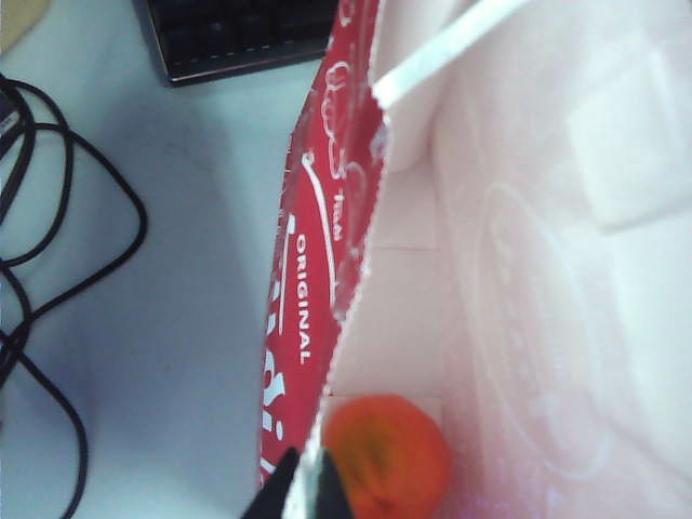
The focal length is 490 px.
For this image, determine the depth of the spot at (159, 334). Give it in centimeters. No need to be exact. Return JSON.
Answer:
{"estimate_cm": 31}
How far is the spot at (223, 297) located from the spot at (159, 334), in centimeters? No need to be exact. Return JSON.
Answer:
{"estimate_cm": 4}
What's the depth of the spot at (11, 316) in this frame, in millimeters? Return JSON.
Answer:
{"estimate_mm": 295}
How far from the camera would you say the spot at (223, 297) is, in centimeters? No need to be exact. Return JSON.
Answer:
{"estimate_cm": 32}
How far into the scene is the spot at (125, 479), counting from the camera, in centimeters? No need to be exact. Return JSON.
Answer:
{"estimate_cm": 30}
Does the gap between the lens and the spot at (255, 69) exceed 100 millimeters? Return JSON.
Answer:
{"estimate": true}
